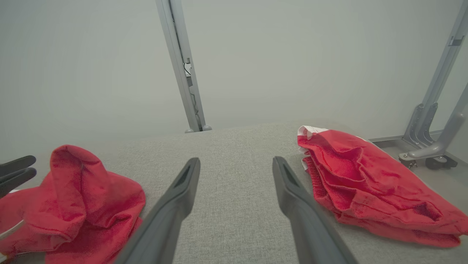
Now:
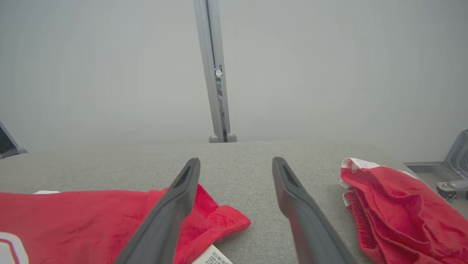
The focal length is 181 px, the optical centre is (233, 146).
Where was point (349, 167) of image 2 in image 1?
[305, 134]
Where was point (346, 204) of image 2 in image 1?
[305, 168]
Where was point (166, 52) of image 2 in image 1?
[131, 48]
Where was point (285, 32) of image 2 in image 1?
[247, 23]
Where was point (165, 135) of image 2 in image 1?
[140, 134]
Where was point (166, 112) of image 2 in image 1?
[138, 110]
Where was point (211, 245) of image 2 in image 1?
hidden
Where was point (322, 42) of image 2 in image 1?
[283, 31]
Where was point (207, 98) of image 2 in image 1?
[179, 93]
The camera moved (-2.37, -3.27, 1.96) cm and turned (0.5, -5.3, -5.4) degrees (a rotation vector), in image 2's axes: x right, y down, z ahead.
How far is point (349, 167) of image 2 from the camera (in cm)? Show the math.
Same point in image 1: (305, 134)
Lens distortion: small
Without the rotation = (305, 134) rotated by (-0.5, 5.3, 5.4) degrees = (326, 143)
Disparity in y = 143 - 167 = -24 px
Pixels from centre = 143 - 146 = -3 px
Depth = (focal length * move down - pixels from centre * move ahead) / disparity = (181 * (-3.27) - (-3) * 1.96) / (-24) = (-591.87 - (-5.88)) / (-24) = -585.99 / (-24) = 24.4 cm
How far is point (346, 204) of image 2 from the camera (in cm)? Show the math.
Same point in image 1: (305, 168)
Lens distortion: small
Without the rotation = (305, 168) rotated by (-0.5, 5.3, 5.4) degrees = (323, 178)
Disparity in y = 178 - 204 = -26 px
Pixels from centre = 178 - 146 = 32 px
Depth = (focal length * move down - pixels from centre * move ahead) / disparity = (181 * (-3.27) - 32 * 1.96) / (-26) = (-591.87 - 62.72) / (-26) = -654.59 / (-26) = 25.2 cm
